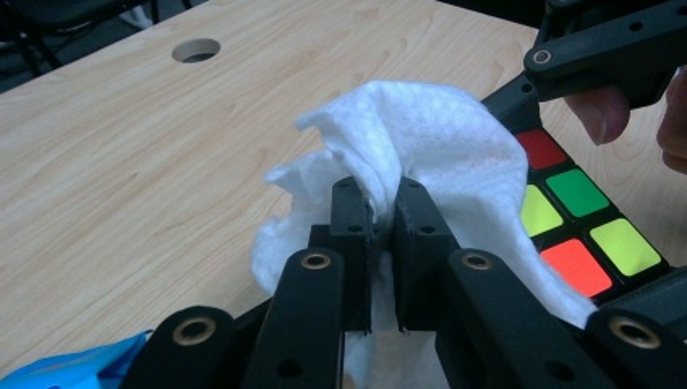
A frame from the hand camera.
1. hey which is further back, the bunched white wet wipe seen at (405,138) or point (54,29)
point (54,29)
2. Which of these two is further from the camera: point (469,41), point (363,323)?
point (469,41)
3. What is the distance between the camera and point (323,76) (cm)?
approx. 32.8 centimeters
4. How far is point (451,162) from where the picture was taken (cm)?
approx. 9.5 centimeters
5. whether point (101,363) is farther from the viewer than point (506,175)
yep
6. Estimate the true distance between the bunched white wet wipe seen at (405,138) and point (323,76). Measure in cm.
approx. 25.2 centimeters
